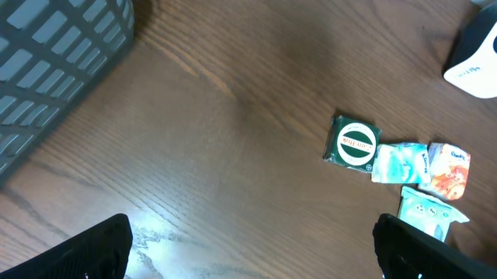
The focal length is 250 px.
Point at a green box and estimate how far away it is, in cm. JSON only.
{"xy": [352, 140], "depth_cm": 33.0}
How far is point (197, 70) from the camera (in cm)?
33.4
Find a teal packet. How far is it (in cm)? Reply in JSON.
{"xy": [425, 212], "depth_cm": 34.5}
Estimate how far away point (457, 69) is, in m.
0.365
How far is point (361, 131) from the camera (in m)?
0.333
